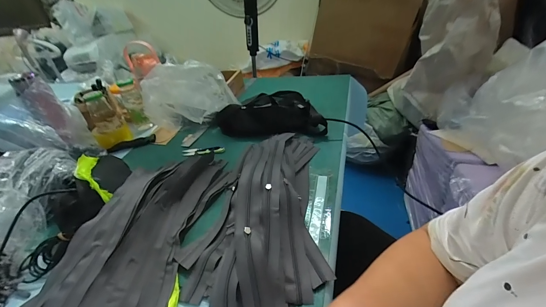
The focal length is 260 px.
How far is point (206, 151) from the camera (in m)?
0.709
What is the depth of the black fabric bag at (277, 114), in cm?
76.0
